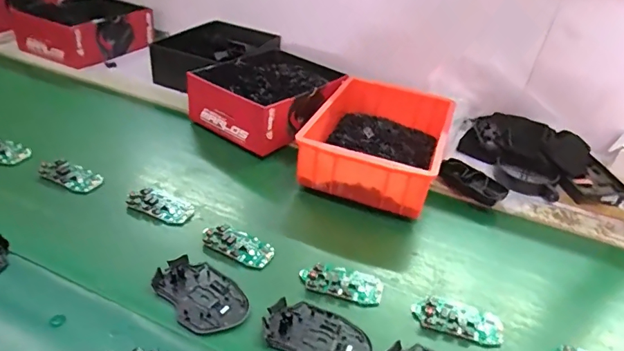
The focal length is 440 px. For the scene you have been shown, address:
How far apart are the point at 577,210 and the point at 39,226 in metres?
0.803

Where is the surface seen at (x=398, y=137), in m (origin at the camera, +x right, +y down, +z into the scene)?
(0.155, -0.068, 0.802)

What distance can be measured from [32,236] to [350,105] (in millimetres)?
588

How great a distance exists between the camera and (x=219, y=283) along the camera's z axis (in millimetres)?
524

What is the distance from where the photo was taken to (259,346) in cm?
46.3

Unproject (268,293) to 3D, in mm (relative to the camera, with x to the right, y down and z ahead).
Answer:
(-50, 136, 512)

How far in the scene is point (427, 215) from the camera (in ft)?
2.148

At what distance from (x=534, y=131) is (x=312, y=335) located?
576 millimetres

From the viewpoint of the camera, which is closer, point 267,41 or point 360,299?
point 360,299

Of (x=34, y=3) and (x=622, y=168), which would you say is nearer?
(x=622, y=168)

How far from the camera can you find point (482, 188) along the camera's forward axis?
698 mm

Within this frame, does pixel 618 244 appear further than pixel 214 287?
Yes

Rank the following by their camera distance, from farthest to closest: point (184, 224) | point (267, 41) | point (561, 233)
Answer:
1. point (267, 41)
2. point (561, 233)
3. point (184, 224)

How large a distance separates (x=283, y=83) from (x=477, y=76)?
0.393 metres

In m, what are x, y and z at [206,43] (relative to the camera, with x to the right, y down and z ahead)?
(-0.219, -0.274, 0.925)

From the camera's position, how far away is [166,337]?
454 mm

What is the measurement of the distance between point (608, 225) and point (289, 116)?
0.523 metres

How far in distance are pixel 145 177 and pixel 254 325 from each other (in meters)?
0.309

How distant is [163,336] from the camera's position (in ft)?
1.489

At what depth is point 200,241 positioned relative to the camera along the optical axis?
1.869 feet

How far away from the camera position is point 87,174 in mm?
648

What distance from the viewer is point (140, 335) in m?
0.450

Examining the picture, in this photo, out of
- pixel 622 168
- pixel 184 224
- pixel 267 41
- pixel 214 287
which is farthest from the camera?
pixel 267 41
